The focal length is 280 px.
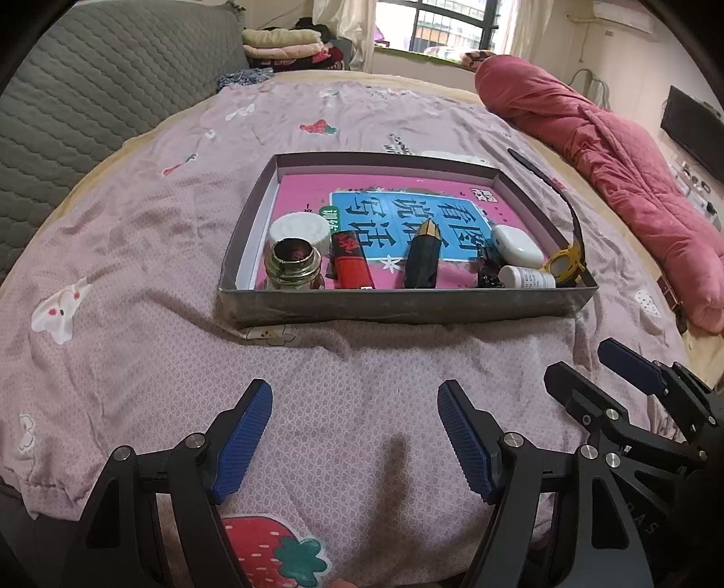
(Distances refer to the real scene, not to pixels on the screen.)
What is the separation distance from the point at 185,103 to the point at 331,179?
0.922m

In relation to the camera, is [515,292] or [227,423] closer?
[227,423]

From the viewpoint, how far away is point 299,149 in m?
0.375

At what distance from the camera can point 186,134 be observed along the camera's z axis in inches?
16.09

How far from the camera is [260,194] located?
0.245 metres

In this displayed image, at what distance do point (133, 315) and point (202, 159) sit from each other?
28.8cm

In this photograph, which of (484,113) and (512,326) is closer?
(512,326)

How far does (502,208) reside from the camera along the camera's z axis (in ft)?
0.981

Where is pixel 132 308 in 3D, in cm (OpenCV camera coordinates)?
(-17.0, -0.1, 16.2)

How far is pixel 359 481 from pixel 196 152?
0.491m

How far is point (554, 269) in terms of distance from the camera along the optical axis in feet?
0.677

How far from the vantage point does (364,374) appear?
0.170 metres

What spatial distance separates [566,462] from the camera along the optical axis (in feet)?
0.198

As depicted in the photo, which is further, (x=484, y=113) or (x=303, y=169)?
(x=484, y=113)

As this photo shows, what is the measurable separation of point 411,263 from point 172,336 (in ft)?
0.568

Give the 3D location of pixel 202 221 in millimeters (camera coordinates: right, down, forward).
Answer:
(-156, -90, 242)

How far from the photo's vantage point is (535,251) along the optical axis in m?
0.209

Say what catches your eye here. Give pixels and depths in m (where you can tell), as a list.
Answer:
- grey padded headboard (91, 91)
- mauve strawberry-print spread (136, 281): 0.184 m
- yellow watch (566, 263): 0.195 m
- rolled pink quilt (611, 168)
- small white bottle (527, 277): 0.181 m
- white round lid (299, 231)
